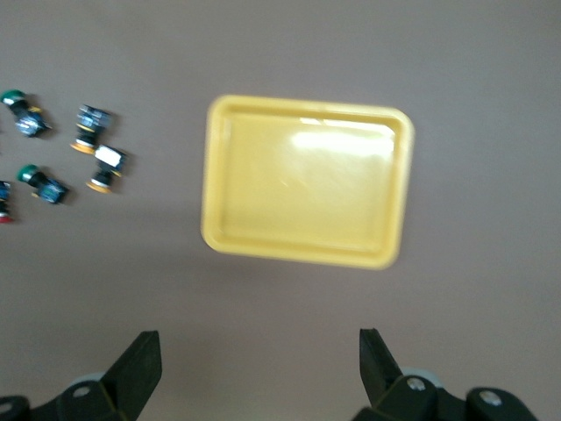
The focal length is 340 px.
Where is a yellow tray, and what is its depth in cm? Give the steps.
Pixel: (307, 177)
Edge pixels: (205, 171), (406, 190)
Span in the image = sqrt((406 - 205)^2 + (190 - 171)^2) = 202 px
Physical span ≈ 33.7 cm
Depth = focal length * physical span / span in the image = 340 * 33.7 / 202 = 56.7 cm
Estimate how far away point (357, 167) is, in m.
0.581
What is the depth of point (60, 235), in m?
0.642
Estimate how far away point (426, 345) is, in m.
0.610
